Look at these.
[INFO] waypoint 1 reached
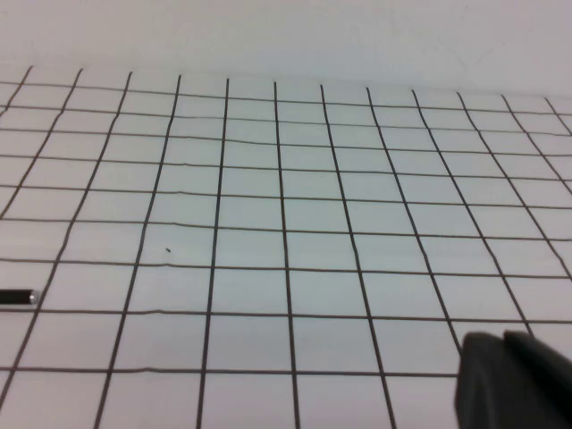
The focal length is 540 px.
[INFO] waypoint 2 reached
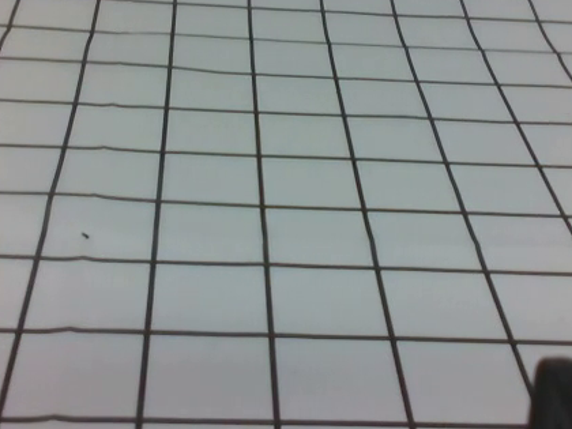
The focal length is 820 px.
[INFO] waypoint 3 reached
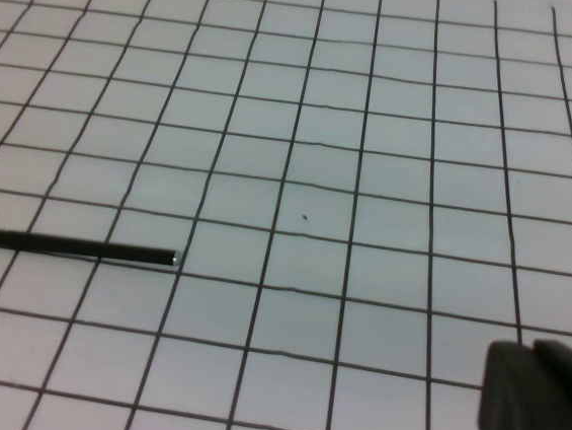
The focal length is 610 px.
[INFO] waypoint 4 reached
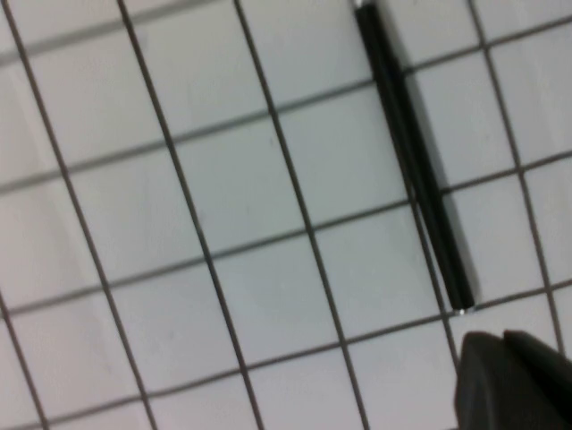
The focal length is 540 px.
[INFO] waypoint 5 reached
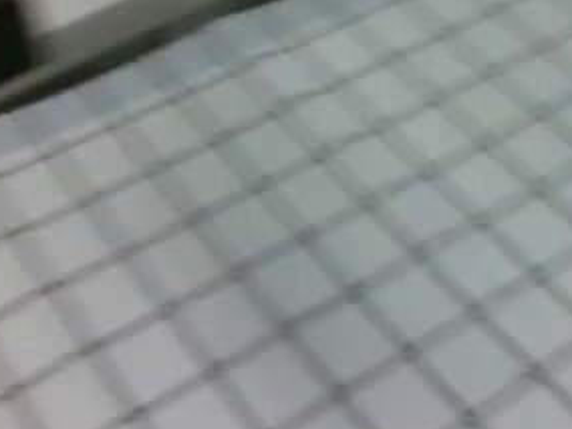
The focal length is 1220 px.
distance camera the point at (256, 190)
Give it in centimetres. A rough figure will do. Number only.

65

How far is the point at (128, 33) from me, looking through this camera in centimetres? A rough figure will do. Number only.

78

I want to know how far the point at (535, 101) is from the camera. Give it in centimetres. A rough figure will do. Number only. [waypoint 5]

68

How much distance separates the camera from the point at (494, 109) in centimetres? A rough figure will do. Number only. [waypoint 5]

68

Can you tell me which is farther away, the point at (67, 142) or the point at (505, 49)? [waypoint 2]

point at (505, 49)

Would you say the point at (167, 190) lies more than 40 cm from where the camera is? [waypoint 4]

no

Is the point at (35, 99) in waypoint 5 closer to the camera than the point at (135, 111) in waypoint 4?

no

